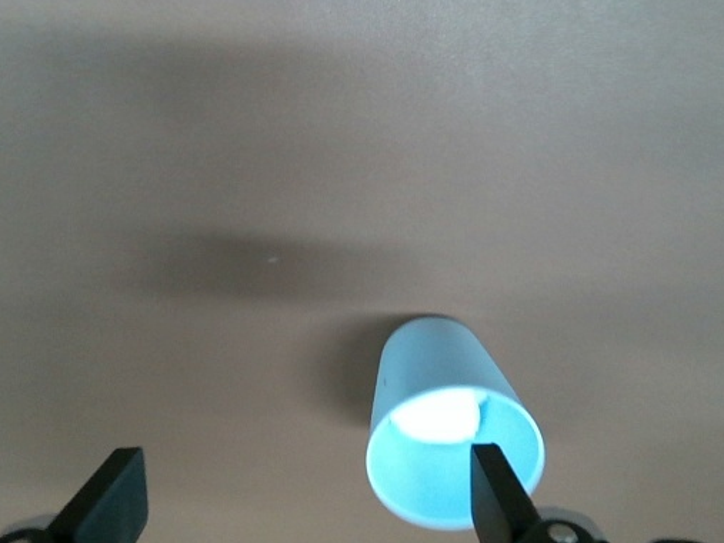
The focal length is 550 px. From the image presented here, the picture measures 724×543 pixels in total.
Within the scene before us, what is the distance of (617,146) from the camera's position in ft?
0.870

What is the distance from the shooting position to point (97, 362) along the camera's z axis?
31.3 cm

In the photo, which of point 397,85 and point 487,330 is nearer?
point 397,85

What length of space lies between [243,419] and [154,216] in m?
0.131

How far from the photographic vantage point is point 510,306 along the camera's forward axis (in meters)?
0.299

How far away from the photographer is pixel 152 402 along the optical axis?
0.324 m

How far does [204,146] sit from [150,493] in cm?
22.9

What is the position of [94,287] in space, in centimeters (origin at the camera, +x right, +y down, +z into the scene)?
(-14.4, 0.9, 29.4)

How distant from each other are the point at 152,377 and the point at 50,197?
114 millimetres

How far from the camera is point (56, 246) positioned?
28.4 cm

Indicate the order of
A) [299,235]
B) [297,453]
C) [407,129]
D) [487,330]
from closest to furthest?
1. [407,129]
2. [299,235]
3. [487,330]
4. [297,453]

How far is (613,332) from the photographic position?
30.6cm

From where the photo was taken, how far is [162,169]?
268 millimetres

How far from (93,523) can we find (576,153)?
0.805ft

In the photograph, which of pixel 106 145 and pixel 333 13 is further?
pixel 106 145

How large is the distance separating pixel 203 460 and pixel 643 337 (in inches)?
10.51

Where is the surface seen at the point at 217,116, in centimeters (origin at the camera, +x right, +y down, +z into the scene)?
(-6.9, -7.4, 25.8)

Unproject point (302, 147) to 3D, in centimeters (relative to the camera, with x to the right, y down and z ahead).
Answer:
(-2.9, -6.0, 26.4)

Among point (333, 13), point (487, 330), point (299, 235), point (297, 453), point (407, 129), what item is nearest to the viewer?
point (333, 13)

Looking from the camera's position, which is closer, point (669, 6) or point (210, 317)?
point (669, 6)

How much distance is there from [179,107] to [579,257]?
0.213 m

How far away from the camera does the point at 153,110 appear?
256mm

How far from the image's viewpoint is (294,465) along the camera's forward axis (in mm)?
343
